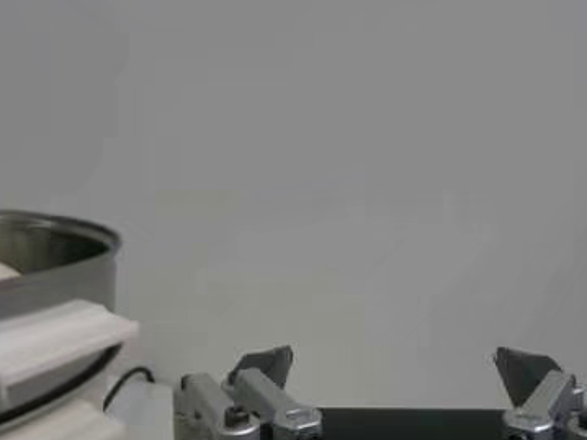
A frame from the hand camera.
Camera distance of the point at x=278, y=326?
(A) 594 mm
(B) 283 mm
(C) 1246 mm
A
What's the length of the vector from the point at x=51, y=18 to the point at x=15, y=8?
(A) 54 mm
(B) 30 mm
A
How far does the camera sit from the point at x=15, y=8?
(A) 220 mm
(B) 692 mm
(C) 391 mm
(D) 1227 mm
B
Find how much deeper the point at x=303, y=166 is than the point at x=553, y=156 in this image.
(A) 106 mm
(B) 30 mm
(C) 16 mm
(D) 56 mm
A
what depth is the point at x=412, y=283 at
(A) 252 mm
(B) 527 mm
B
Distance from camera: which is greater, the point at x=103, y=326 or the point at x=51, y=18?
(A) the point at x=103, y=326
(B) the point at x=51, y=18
B
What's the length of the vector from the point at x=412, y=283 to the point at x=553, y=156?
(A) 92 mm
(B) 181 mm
B
